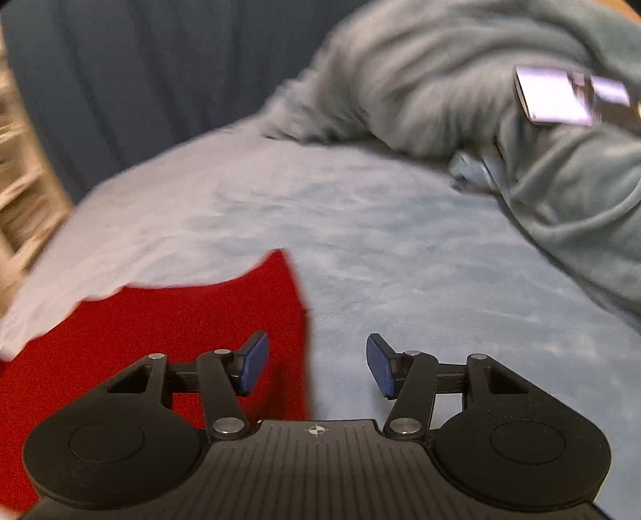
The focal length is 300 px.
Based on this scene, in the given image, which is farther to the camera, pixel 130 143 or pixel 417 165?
pixel 130 143

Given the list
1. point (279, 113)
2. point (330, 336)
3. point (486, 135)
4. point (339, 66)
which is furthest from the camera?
point (279, 113)

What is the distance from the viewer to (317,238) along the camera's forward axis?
370 mm

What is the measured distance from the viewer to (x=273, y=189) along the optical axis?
50.9 centimetres

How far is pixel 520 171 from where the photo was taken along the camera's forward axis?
0.900 ft

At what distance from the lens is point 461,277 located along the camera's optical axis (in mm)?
271

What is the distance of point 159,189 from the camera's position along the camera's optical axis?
71.2 centimetres

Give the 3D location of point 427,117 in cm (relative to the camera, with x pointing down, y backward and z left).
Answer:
(-23.9, -37.9, -15.5)

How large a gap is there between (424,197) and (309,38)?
1.03 meters

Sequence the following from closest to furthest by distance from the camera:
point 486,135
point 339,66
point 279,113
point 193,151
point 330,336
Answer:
point 330,336, point 486,135, point 339,66, point 279,113, point 193,151

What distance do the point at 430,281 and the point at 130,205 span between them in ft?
2.64

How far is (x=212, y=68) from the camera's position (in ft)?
2.96

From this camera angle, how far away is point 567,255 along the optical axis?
23.1 cm

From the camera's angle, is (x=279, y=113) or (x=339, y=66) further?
(x=279, y=113)

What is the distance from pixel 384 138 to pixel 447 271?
348mm

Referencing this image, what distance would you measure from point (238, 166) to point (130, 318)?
478 millimetres

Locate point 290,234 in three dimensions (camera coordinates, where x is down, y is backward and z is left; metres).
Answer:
(-0.056, -0.389, 0.044)

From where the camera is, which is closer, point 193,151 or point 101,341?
point 101,341

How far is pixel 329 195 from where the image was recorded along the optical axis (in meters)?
0.44

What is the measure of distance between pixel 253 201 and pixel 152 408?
463mm

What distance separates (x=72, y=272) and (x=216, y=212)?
0.41 m

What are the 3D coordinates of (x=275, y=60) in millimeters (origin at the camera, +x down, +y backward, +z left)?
(-870, -949, 196)

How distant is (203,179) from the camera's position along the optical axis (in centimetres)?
64.9
